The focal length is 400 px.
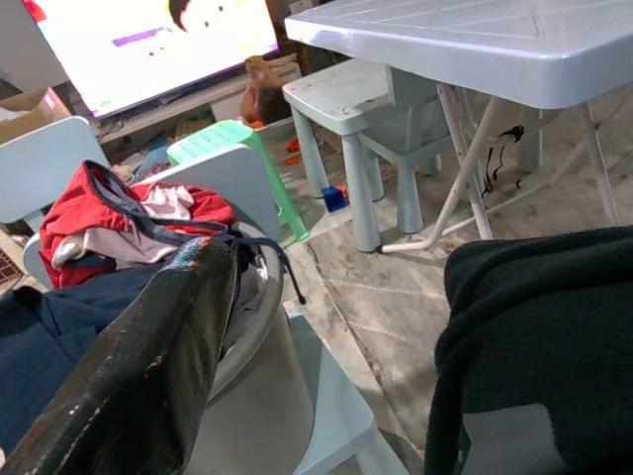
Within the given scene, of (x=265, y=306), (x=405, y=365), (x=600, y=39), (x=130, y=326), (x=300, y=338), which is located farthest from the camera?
(x=405, y=365)

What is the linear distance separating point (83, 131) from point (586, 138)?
1.310 meters

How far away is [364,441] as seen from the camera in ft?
1.955

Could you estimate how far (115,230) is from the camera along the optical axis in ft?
1.419

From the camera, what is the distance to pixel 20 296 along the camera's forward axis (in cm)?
35.3

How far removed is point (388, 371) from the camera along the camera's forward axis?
0.963 meters

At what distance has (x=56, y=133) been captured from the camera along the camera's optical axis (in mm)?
1087

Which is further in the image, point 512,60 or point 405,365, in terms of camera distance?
point 405,365

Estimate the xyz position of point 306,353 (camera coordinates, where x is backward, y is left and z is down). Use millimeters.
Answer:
(-713, 22, 208)

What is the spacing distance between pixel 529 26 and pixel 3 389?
1.814ft

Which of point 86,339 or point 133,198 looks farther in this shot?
point 133,198

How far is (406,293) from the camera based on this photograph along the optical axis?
1134mm

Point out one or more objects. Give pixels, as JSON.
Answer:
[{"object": "cloth", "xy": [539, 335]}]

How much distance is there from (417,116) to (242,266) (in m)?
0.852

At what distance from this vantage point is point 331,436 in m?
0.590

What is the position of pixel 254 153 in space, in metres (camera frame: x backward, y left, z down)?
(-0.632, 0.102, -0.134)

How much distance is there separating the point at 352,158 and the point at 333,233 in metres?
0.381

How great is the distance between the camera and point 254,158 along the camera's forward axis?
2.074ft
